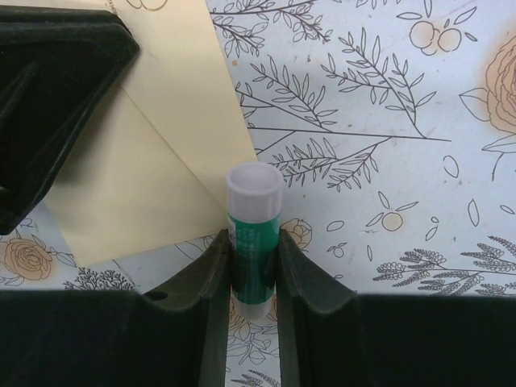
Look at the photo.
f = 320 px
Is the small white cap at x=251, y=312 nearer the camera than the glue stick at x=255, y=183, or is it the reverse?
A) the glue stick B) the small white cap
A
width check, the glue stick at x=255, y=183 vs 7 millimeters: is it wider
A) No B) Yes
B
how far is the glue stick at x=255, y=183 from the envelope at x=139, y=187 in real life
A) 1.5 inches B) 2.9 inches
B
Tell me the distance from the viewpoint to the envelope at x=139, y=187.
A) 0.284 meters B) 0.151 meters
B
